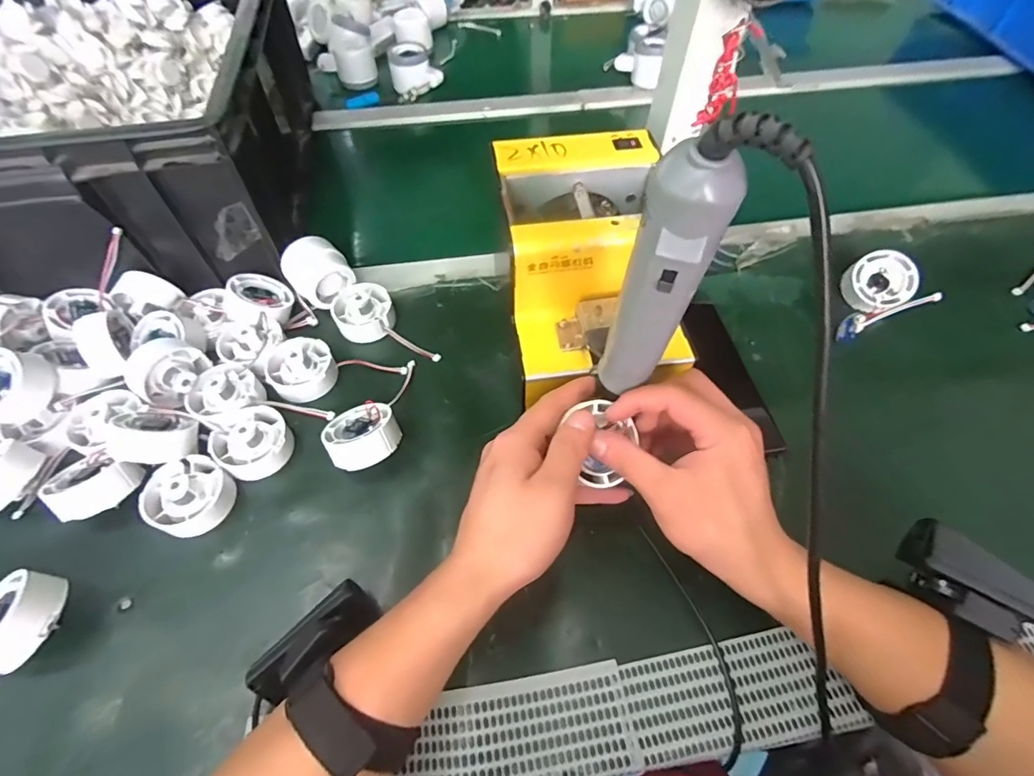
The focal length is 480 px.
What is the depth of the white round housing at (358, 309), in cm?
45.0
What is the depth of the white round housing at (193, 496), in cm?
35.2
